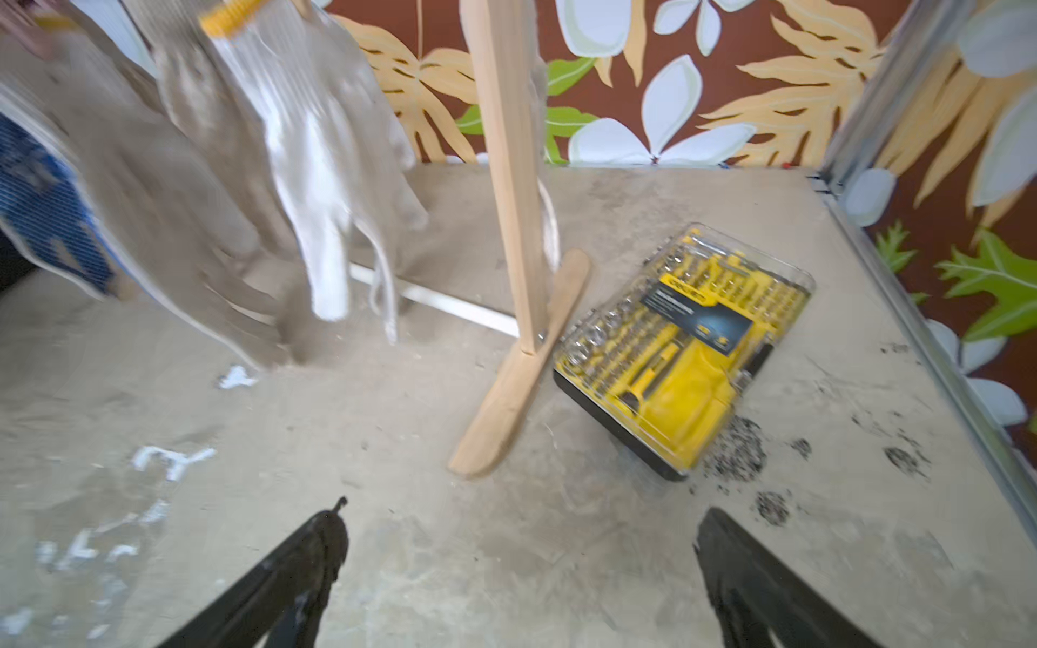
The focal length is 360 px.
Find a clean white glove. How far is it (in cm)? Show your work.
Position in the image: (167, 214)
Edges: (98, 232), (198, 153)
Size in pixels = sqrt((198 - 98)^2 + (232 - 153)^2) = 127 px
Real size ≈ 8.4 cm
Distance from the camera = focal length * real size / size in pixels = 360 * 8.4 / 127 = 23.8 cm
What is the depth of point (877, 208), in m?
0.422
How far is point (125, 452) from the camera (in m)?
0.273
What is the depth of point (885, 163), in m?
0.415
